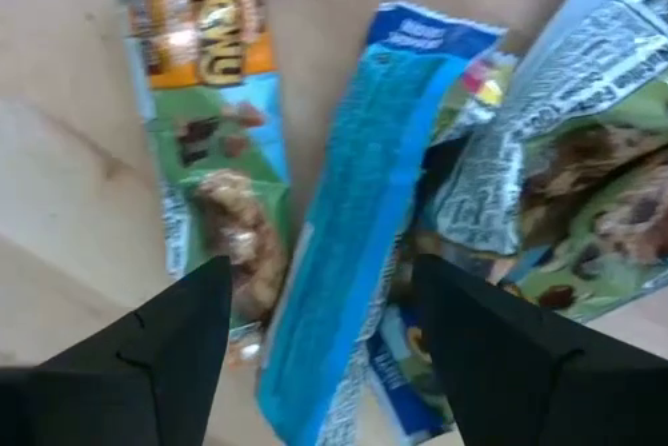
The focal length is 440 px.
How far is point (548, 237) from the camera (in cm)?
10.5
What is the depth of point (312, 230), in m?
0.109
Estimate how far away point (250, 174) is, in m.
0.113
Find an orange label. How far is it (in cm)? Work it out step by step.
Pixel: (211, 47)
Opposite edges: (134, 27), (265, 22)
Span in pixels = √((265 - 134)² + (27 - 22)²) = 131 px
Real span ≈ 3.1 cm
Distance from the camera = focal length · real span / span in pixels = 440 · 3.1 / 131 = 10.4 cm
